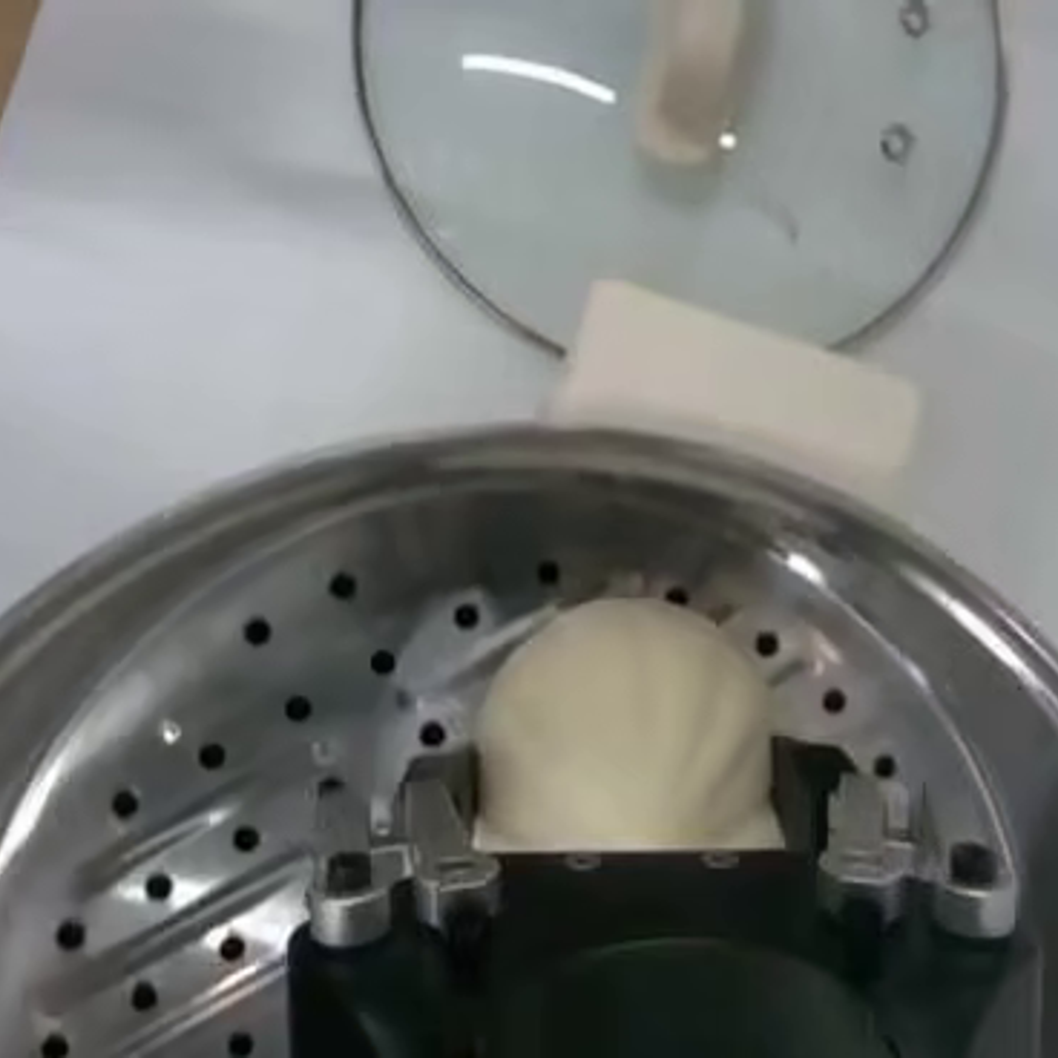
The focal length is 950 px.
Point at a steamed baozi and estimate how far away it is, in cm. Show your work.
Location: (616, 720)
Edge pixels: (478, 725), (771, 725)
Apparent size = 771 - 478 = 293 px
Physical size ~ 7.1 cm
Depth = focal length * physical size / apparent size = 950 * 7.1 / 293 = 23.0 cm
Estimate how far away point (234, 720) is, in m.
0.245
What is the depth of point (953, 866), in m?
0.157
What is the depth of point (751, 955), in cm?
13.7
